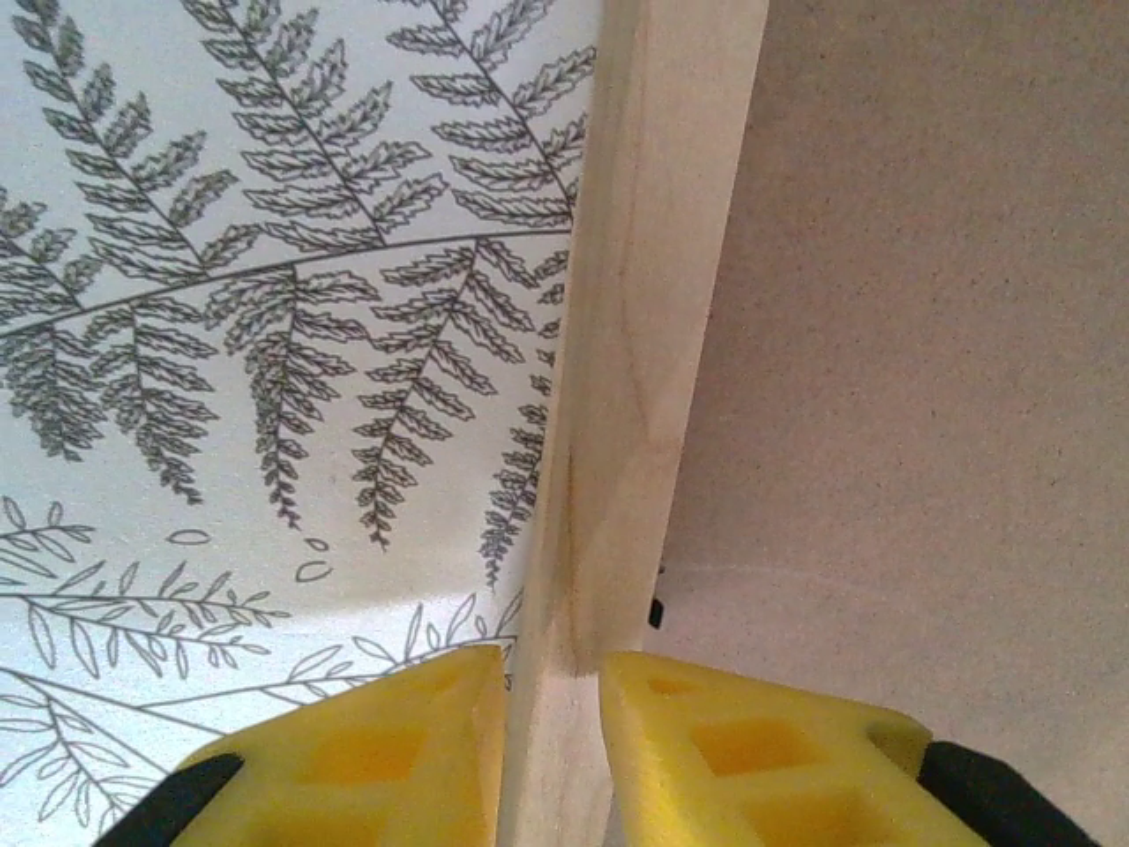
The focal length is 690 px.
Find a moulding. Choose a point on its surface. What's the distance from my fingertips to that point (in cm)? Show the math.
Where the fingertips would meet: at (583, 676), depth ≈ 9.4 cm
Moulding: at (644, 318), depth ≈ 9.3 cm
Forward = object depth - fingertip depth = 9.3 - 9.4 = -0.1 cm
Right of the fingertips ≈ 0.8 cm
Down from the fingertips ≈ -4.9 cm
Total distance = √(forward² + right² + down²) = √((-0.1)² + 0.8² + (-4.9)²) = 5.0 cm
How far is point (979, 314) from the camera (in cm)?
10.5
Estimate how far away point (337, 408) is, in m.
0.092
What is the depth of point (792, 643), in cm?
12.1
